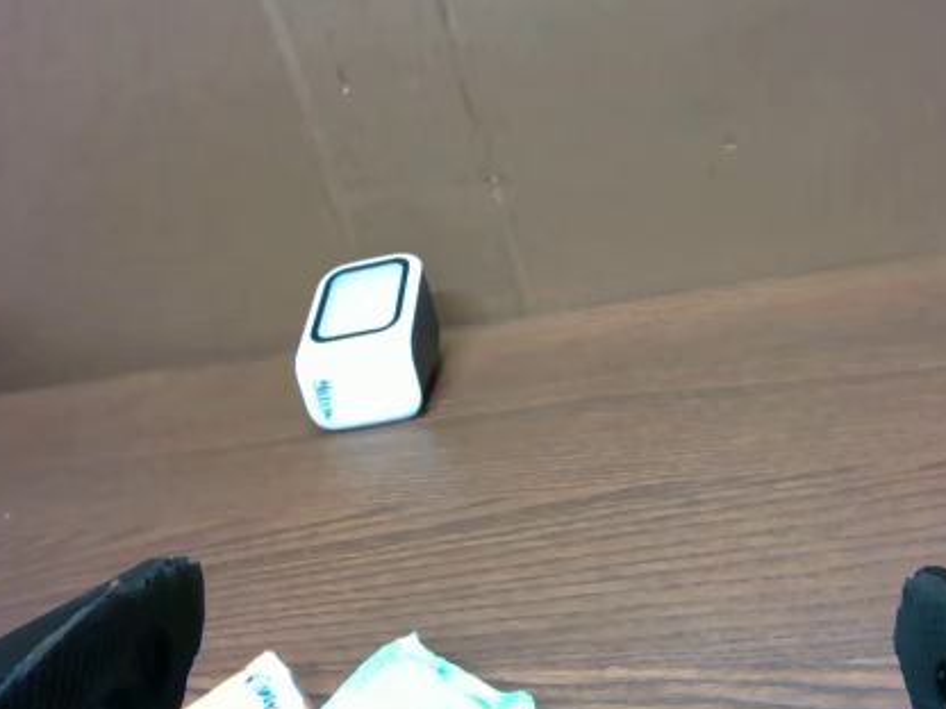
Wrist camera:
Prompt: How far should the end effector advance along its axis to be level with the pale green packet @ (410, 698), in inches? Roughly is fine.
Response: about 5 in

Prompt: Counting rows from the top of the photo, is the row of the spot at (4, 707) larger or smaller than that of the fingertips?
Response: larger

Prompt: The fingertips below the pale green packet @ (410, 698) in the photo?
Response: no

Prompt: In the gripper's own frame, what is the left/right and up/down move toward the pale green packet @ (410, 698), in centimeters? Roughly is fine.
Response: 5 cm left, then 17 cm down

